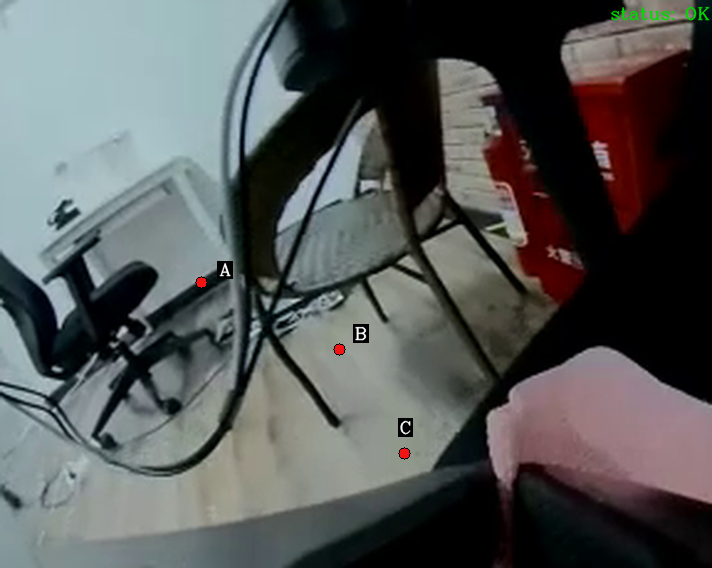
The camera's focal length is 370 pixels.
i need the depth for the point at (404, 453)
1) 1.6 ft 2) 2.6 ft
2
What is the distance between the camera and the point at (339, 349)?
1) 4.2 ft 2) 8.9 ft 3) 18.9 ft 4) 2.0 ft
1
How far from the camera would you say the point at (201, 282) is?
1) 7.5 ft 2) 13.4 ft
1
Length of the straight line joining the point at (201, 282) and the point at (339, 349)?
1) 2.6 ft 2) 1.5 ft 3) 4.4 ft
3
